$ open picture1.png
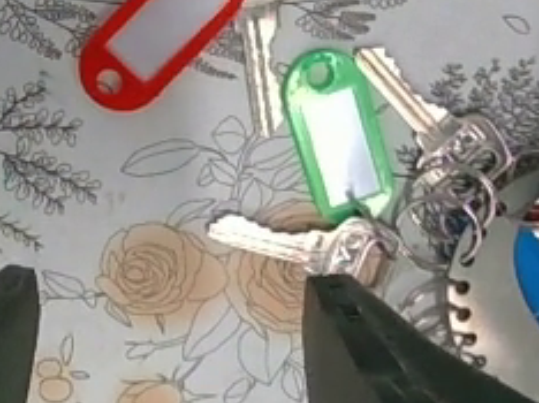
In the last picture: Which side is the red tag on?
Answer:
left
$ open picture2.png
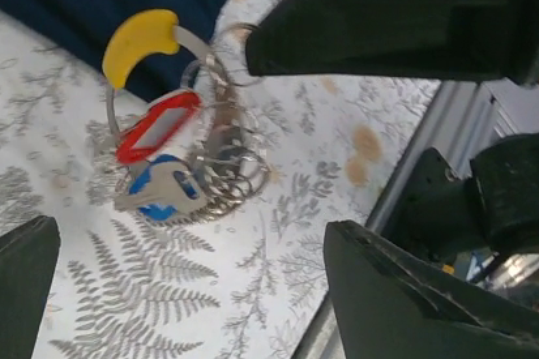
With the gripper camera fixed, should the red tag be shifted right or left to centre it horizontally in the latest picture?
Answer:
right
